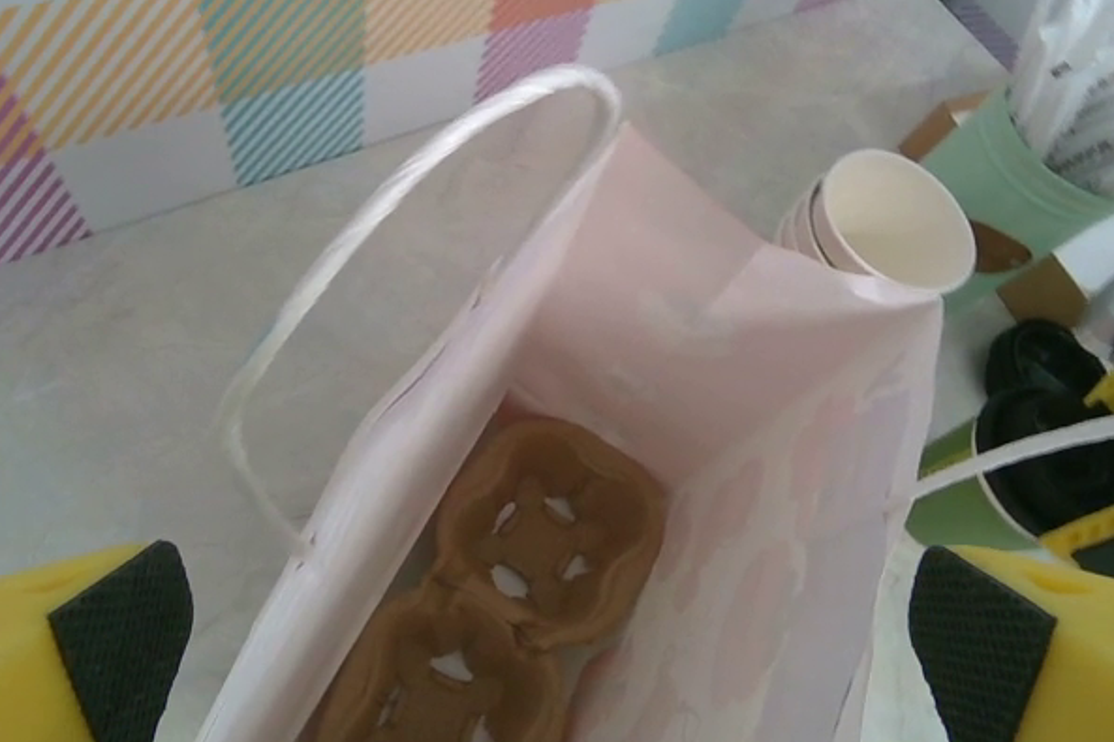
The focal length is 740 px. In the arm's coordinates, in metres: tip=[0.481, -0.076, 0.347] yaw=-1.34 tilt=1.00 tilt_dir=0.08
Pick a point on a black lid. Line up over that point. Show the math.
Black lid: pixel (1049, 491)
Where the gripper would land: (405, 695)
Gap right in the picture ≈ 0.308 m
Gap up in the picture ≈ 0.088 m
Picture right, in the arm's axes = (cos(yaw), sin(yaw)) = (cos(-1.34), sin(-1.34)) = (0.229, -0.973)
Picture up, in the arm's axes = (-sin(yaw), cos(yaw)) = (0.973, 0.229)
Move = gap right × picture right + gap up × picture up = 0.308 × (0.229, -0.973) + 0.088 × (0.973, 0.229) = (0.156, -0.280) m
Target = tip + move = (0.481, -0.076) + (0.156, -0.280) = (0.637, -0.356) m
Distance to move = √(0.156² + (-0.280)²) = 0.321 m
Lined up to begin with (within 0.02 m)? 0.321 ≥ 0.02, so no
